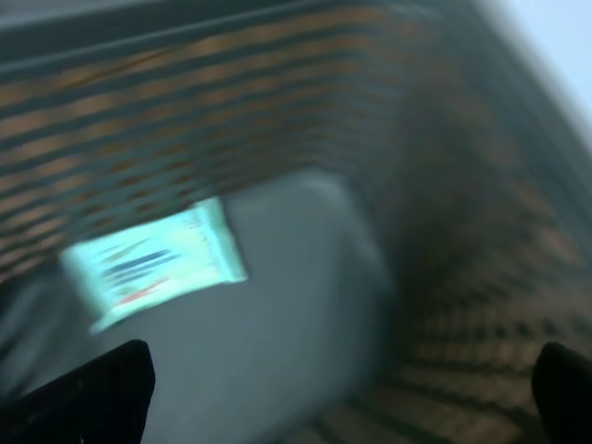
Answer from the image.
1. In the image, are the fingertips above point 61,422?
yes
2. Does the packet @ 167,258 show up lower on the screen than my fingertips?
no
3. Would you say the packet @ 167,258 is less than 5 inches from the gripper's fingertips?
no
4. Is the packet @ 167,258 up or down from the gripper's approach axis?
down
